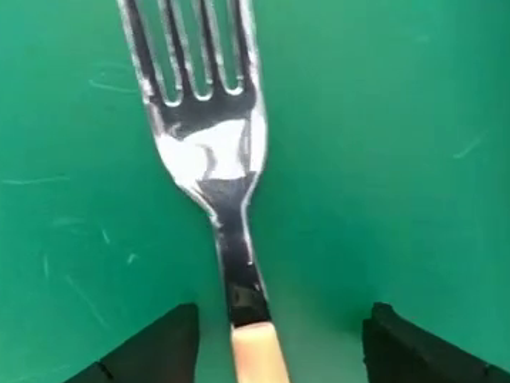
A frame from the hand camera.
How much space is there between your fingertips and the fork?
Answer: about 49 mm
